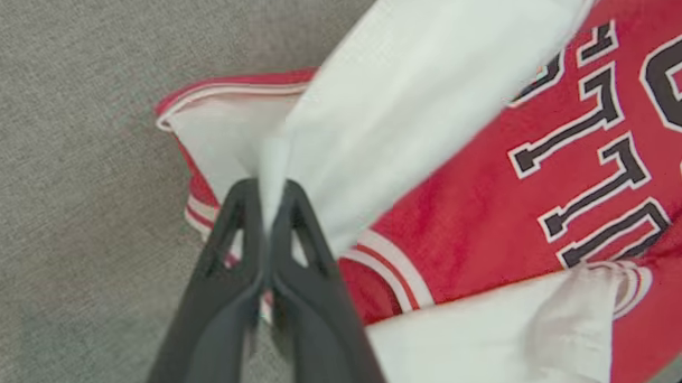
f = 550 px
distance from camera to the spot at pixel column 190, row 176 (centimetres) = 21
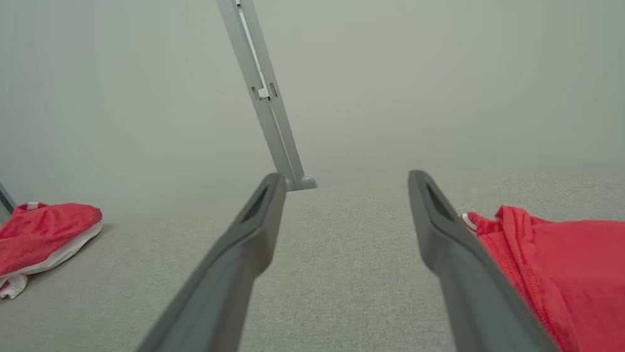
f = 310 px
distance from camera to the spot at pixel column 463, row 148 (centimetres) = 73
